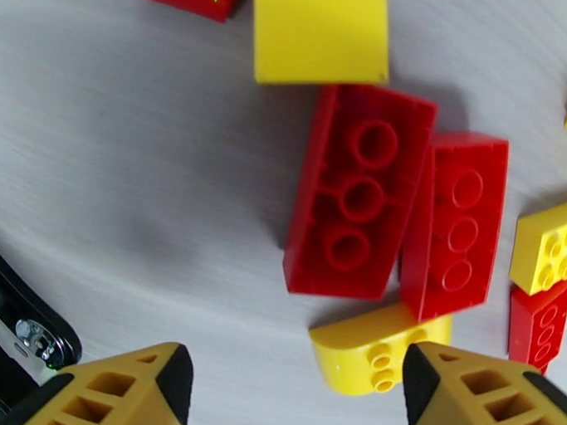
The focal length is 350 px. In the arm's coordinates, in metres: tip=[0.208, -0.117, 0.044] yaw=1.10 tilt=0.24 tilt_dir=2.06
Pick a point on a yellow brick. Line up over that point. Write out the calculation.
Yellow brick: pixel (320, 3)
Going straight down, the gripper lands at: (276, 298)
Offset right in the image ~ 0.006 m
Offset up in the image ~ 0.095 m
Image right, in the arm's axes = (cos(yaw), sin(yaw)) = (cos(1.10), sin(1.10)) = (0.454, 0.891)
Image up, in the arm's axes = (-sin(yaw), cos(yaw)) = (-0.891, 0.454)
Move = offset right * image right + offset up * image up = 0.006 * (0.454, 0.891) + 0.095 * (-0.891, 0.454) = (-0.082, 0.048) m
Goal = tip + move = (0.208, -0.117) + (-0.082, 0.048) = (0.126, -0.069) m
Distance to move = sqrt((-0.082)**2 + 0.048**2) = 0.095 m
Lined up to begin with (within 0.02 m)? 0.095 >= 0.02, so no
